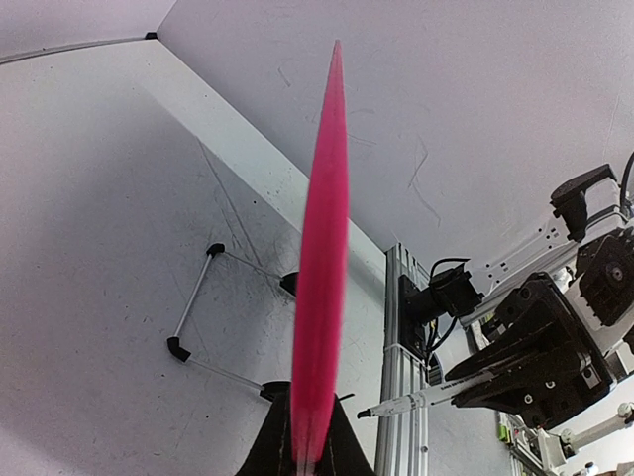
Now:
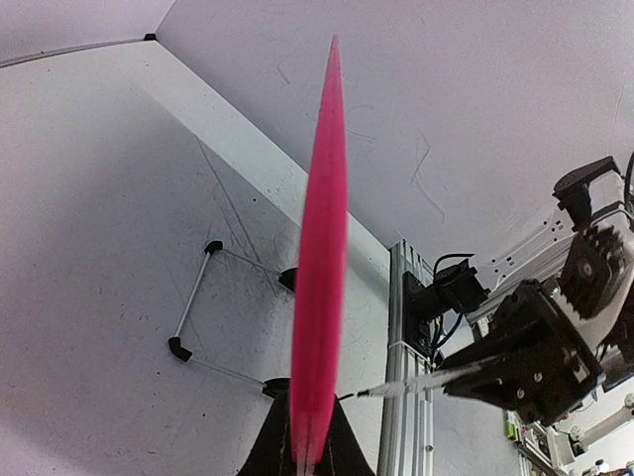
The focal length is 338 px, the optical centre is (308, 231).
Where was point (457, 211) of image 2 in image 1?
[453, 216]
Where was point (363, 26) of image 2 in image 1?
[365, 31]
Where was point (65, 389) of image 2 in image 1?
[71, 392]
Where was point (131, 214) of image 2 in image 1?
[134, 216]
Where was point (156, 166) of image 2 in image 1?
[158, 167]
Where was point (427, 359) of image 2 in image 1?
[422, 361]
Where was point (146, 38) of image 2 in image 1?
[147, 36]
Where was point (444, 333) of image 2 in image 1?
[439, 336]
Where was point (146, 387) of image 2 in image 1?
[150, 389]
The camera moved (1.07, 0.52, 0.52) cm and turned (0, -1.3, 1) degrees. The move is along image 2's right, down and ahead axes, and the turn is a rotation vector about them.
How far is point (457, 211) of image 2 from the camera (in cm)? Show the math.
Same point in image 1: (453, 216)
Lens distortion: too large to triangulate
Estimated depth ≈ 69.8 cm
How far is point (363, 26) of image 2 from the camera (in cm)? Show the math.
Same point in image 1: (365, 31)
Lens distortion: too large to triangulate
Estimated depth ≈ 55.7 cm
